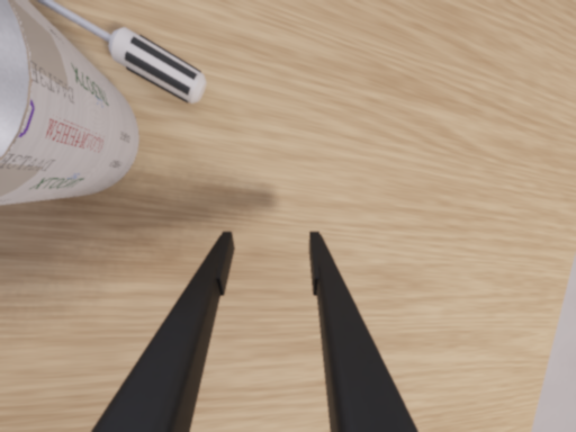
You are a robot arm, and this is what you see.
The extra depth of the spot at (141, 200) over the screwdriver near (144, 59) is 25 mm.
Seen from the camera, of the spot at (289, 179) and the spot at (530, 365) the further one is the spot at (530, 365).
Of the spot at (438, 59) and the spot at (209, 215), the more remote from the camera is the spot at (438, 59).
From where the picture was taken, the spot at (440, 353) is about 260 mm away.
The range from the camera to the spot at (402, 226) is 228 mm.
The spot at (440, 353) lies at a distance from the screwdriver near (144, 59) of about 339 mm.
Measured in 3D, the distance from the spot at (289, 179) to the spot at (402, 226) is 110 mm.
